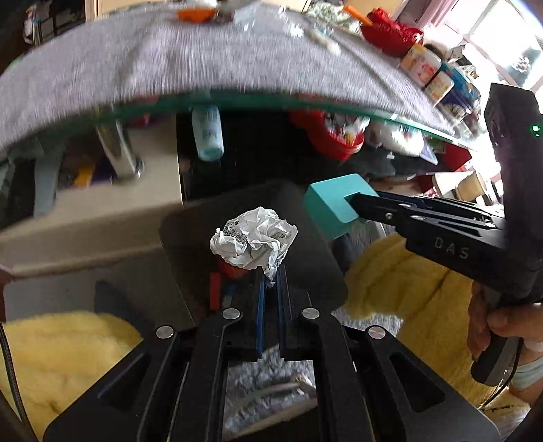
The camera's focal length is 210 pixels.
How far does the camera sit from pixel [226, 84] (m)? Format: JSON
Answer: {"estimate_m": 0.125}
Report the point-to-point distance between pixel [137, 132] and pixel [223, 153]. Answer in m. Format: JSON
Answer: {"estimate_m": 0.152}
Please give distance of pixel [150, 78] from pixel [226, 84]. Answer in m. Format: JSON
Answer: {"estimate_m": 0.058}
